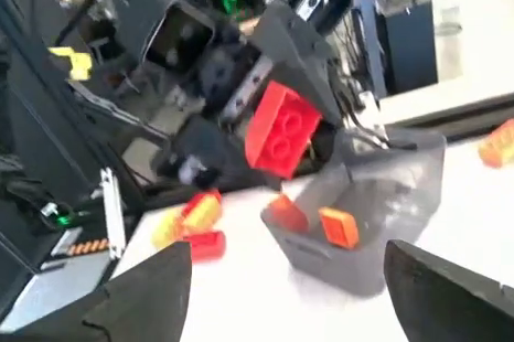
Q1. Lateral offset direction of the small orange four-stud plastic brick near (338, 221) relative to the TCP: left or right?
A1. Right

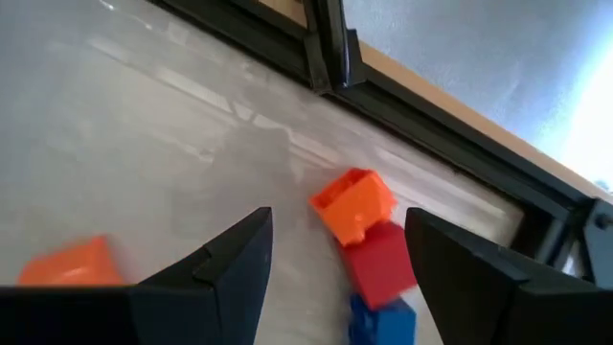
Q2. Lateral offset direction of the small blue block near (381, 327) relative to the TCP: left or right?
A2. Right

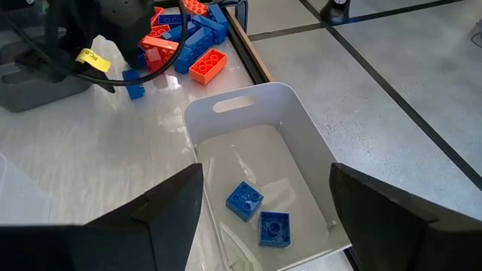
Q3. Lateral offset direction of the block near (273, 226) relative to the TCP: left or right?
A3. Right

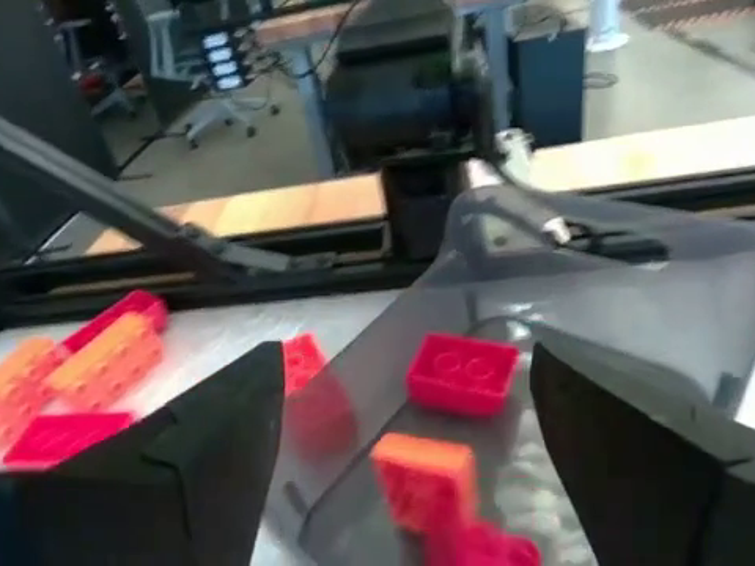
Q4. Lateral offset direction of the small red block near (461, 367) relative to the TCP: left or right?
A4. Right

